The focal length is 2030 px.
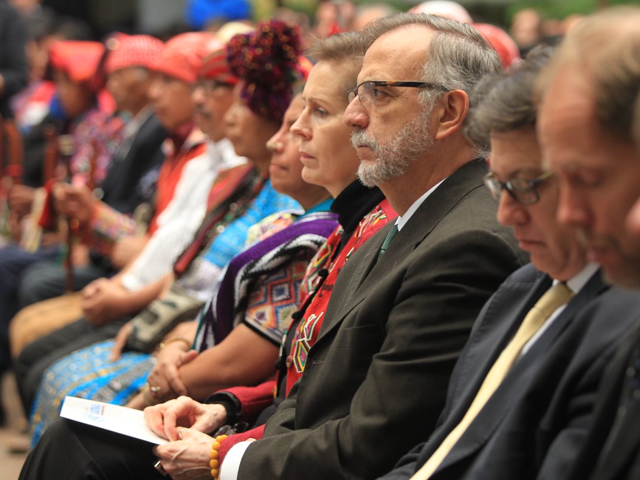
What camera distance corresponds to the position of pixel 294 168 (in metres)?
6.78

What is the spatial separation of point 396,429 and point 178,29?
14141 millimetres

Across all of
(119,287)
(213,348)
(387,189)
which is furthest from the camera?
(119,287)

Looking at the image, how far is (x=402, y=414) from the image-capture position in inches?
167

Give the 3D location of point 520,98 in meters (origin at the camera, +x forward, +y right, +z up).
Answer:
(3.75, 0.37, 0.26)

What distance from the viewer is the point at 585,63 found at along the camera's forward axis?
309 centimetres

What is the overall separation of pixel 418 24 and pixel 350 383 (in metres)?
1.03

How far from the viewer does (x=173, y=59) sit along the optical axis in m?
10.7

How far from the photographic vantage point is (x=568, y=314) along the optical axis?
362 cm

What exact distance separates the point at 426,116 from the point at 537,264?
1253 millimetres

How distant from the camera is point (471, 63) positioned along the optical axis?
505 cm

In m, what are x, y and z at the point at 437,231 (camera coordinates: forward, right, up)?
(4.64, 0.27, 0.02)

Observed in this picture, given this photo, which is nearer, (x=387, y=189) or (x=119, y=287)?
(x=387, y=189)

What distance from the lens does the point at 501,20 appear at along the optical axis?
23.6 meters

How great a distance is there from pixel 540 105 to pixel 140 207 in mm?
7696

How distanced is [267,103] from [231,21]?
25.5 ft

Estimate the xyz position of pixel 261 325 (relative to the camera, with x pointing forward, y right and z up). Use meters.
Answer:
(6.36, -0.18, -0.27)

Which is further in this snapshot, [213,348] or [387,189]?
[213,348]

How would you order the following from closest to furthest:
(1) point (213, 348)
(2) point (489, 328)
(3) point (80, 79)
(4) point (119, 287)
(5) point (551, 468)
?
(5) point (551, 468) < (2) point (489, 328) < (1) point (213, 348) < (4) point (119, 287) < (3) point (80, 79)

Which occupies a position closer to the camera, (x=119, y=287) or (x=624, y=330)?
(x=624, y=330)

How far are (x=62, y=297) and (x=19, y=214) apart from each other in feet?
6.98

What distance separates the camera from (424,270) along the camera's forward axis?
4.35 m

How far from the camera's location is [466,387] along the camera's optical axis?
393 cm
